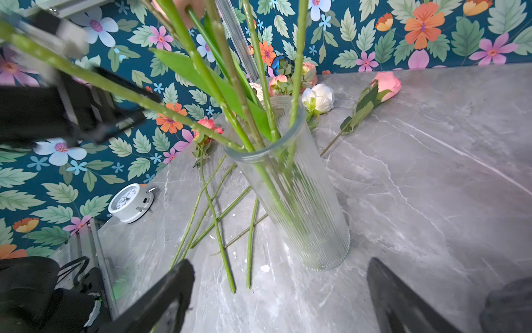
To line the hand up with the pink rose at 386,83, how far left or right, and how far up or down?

219 mm to the right, 53 mm up

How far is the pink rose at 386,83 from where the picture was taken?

about 372 mm

